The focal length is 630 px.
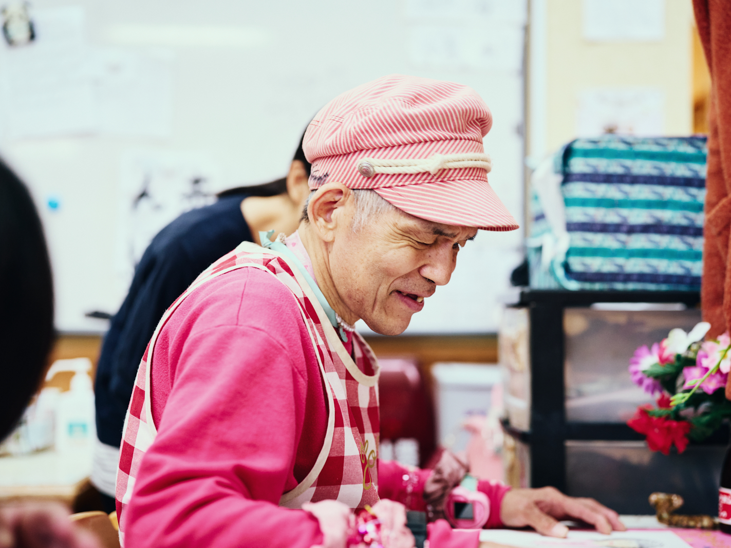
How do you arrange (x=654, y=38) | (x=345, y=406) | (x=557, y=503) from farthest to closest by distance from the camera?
1. (x=654, y=38)
2. (x=557, y=503)
3. (x=345, y=406)

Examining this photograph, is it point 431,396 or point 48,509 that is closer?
point 48,509

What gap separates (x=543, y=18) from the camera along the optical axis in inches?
91.7

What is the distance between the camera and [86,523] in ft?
3.42

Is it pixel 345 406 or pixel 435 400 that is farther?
pixel 435 400

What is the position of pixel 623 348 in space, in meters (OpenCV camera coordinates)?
(0.59, 0.17, 1.43)

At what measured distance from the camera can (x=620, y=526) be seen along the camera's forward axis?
1.19 meters

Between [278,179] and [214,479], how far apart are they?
3.50 ft

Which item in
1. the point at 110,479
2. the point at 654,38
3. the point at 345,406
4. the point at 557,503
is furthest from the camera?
the point at 654,38

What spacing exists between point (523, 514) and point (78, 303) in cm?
208

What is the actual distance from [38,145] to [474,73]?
1826mm

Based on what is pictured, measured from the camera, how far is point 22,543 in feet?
1.40

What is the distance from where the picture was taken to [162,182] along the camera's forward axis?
260cm

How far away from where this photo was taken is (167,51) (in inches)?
102

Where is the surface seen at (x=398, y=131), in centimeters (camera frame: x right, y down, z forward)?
(4, -19, 82)

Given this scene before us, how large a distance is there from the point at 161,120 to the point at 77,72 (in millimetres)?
399

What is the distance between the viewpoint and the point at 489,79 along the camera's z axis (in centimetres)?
256

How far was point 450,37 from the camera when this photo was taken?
254 cm

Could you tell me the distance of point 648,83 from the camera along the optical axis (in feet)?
7.47

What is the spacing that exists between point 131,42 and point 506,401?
208 cm

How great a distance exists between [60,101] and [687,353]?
2497 millimetres

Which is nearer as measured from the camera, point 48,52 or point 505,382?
point 505,382

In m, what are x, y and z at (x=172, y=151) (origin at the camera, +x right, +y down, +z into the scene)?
(-0.79, -0.50, 2.59)
